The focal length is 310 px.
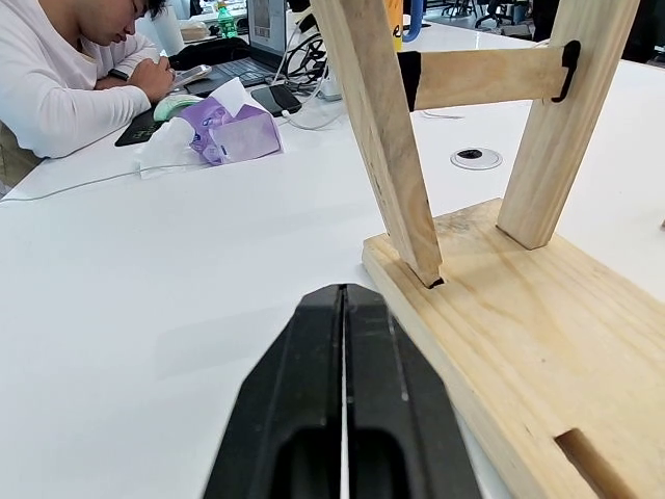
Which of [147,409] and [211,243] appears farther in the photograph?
[211,243]

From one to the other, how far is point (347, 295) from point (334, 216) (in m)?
0.251

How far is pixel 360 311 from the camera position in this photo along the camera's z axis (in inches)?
3.03

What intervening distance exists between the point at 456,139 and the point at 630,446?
402mm

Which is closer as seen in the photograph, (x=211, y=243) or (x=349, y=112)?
(x=349, y=112)

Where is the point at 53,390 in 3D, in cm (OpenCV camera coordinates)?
(-19.0, 7.9, 20.8)

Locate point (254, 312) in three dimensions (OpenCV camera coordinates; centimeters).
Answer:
(-6.5, 3.1, 24.0)

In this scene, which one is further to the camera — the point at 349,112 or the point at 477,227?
the point at 477,227

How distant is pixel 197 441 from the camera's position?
0.571 ft

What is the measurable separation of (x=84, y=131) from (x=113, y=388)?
59.3cm

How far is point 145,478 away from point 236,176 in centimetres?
35.8

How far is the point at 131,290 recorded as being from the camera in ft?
0.899

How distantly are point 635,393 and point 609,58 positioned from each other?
0.556 ft

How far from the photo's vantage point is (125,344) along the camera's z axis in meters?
0.230

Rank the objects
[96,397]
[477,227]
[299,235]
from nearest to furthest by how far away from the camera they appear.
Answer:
[96,397] < [477,227] < [299,235]

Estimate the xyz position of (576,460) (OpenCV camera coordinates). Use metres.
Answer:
(0.100, 0.079, 0.131)

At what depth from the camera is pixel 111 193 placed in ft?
1.396

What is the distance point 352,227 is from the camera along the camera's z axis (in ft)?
1.018

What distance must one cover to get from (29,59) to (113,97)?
0.446 ft

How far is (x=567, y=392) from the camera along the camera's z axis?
5.95 inches

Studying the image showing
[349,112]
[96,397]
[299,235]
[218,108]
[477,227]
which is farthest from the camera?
[218,108]

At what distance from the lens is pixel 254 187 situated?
1.300ft

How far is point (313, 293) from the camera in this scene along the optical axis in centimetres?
9.0
